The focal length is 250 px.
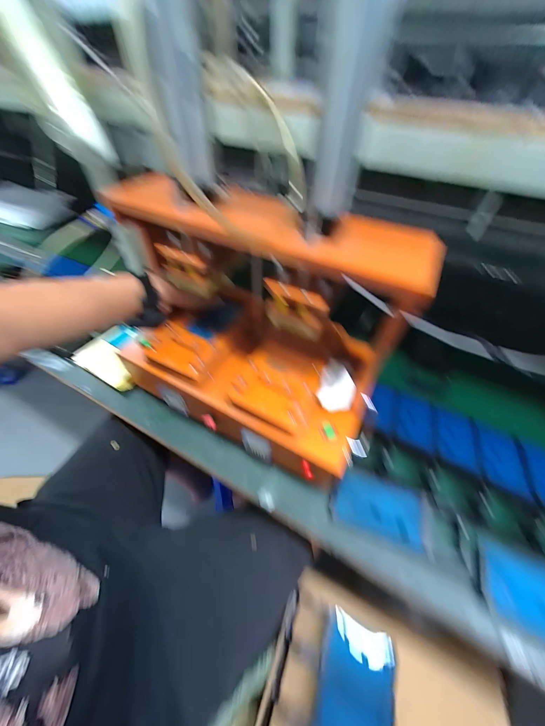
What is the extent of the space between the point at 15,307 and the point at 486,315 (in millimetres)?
1520

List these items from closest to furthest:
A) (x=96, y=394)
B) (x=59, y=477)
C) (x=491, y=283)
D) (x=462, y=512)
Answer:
(x=462, y=512)
(x=59, y=477)
(x=96, y=394)
(x=491, y=283)

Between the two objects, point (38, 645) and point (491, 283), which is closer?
point (38, 645)

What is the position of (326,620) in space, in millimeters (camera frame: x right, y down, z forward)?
(111, 526, 509)

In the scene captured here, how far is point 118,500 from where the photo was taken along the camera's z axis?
1.507 ft

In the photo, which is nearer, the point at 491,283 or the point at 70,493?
the point at 70,493

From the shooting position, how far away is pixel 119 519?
433 mm

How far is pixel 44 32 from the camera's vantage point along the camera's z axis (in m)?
0.386

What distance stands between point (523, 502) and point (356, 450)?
301 millimetres

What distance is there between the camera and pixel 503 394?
0.560 metres

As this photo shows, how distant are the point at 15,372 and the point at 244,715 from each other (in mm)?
1761

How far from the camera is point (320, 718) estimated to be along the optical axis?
1.414ft

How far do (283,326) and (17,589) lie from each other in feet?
1.311

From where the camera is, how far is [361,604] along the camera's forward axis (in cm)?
52.1

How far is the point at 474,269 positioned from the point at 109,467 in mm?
1437

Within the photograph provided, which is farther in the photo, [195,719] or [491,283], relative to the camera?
[491,283]

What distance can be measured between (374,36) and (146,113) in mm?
411

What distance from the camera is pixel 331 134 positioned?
252mm

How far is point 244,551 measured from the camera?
1.351 ft

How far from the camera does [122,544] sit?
400 millimetres

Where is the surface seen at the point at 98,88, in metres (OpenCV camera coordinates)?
(-0.304, -0.479, 0.435)

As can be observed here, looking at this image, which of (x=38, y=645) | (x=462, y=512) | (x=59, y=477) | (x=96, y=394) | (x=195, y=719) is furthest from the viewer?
(x=96, y=394)

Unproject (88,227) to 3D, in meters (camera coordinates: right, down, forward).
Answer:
(-0.287, -0.212, 0.388)
